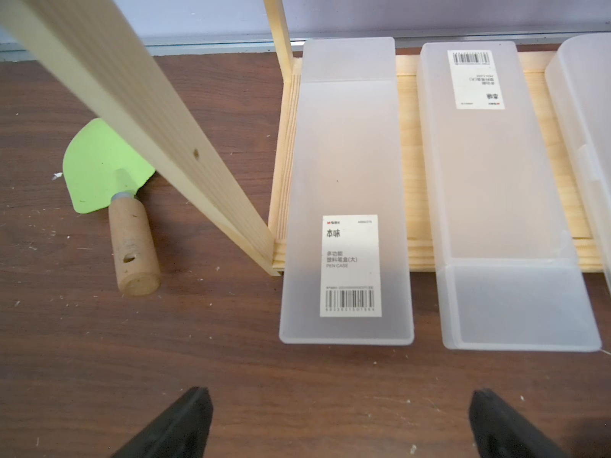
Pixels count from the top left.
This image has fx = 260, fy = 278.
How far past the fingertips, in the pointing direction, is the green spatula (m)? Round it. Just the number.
0.17
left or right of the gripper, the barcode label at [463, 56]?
right
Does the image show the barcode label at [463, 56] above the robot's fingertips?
yes
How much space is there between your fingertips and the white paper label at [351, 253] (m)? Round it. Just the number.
0.07
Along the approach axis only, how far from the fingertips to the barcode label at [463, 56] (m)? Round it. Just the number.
0.17
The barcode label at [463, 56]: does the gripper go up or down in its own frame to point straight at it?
up
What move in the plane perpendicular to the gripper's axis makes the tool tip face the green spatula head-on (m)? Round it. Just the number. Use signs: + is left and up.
[+0.21, +0.04]
